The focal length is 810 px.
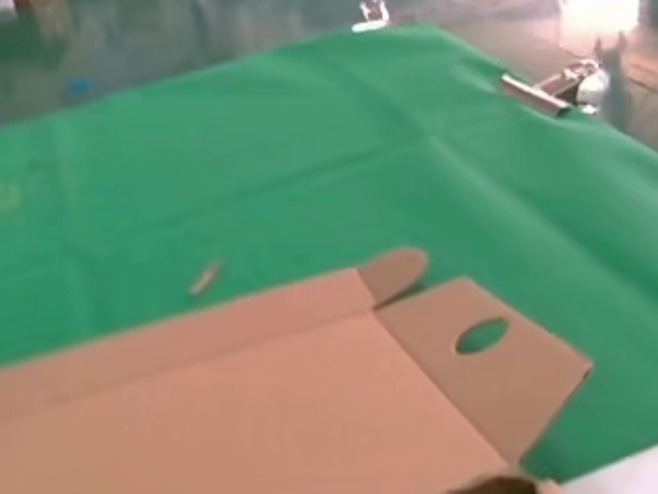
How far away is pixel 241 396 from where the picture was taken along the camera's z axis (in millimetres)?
375

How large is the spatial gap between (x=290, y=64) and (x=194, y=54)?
2.474 metres

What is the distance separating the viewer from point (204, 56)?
10.160 ft

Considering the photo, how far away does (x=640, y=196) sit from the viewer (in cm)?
50.5

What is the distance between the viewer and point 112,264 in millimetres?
529

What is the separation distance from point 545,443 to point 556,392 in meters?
0.072

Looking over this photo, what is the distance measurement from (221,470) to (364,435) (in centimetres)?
5.8

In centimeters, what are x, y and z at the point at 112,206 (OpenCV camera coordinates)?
(-16.4, -3.0, 59.6)

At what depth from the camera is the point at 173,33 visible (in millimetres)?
3368

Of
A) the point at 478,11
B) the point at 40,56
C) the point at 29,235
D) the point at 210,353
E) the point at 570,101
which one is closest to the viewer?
the point at 210,353

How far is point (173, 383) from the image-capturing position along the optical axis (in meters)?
0.406

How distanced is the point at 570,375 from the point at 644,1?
9.713 feet

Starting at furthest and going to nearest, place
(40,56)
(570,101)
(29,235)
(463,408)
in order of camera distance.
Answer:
(40,56)
(570,101)
(29,235)
(463,408)

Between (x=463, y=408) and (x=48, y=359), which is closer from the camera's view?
(x=463, y=408)

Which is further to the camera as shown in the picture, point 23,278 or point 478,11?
point 478,11

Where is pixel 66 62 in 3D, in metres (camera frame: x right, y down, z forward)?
(-1.087, -0.765, 3.234)

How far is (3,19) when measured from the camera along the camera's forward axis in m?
3.930

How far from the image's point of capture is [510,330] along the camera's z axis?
1.150ft

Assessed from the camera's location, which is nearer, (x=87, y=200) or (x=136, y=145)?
(x=87, y=200)

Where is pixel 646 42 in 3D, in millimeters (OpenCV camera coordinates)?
(998, -650, 2655)

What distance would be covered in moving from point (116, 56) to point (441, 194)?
2923 mm

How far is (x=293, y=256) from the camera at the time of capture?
1.658 feet
